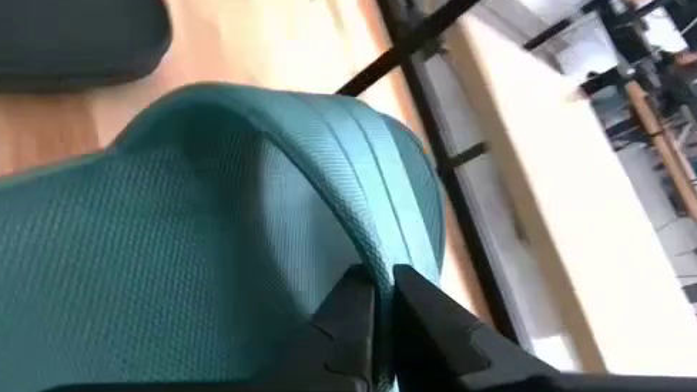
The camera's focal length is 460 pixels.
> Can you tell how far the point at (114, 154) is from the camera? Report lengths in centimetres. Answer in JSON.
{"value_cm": 13.6}
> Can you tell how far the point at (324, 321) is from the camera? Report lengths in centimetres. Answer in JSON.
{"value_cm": 7.5}
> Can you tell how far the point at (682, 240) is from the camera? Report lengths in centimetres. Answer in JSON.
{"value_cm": 265.8}
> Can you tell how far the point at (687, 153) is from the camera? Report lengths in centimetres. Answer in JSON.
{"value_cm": 263.0}
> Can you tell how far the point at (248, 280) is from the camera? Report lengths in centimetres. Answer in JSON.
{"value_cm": 14.0}
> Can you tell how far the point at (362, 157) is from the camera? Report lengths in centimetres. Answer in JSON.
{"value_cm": 11.1}
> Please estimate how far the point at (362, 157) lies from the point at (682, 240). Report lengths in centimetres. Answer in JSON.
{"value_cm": 319.9}
